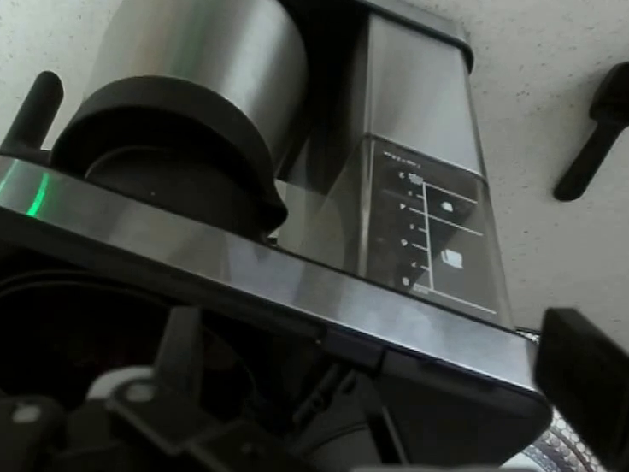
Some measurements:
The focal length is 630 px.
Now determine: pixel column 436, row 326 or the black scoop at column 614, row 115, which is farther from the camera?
The black scoop at column 614, row 115.
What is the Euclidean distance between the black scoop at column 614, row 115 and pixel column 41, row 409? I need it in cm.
Around 50.6 cm.
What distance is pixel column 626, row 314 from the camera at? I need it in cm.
Around 70.7 cm.
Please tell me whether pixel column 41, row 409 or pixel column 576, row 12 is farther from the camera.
Pixel column 576, row 12.
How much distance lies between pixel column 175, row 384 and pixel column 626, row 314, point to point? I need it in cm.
Around 69.0 cm.
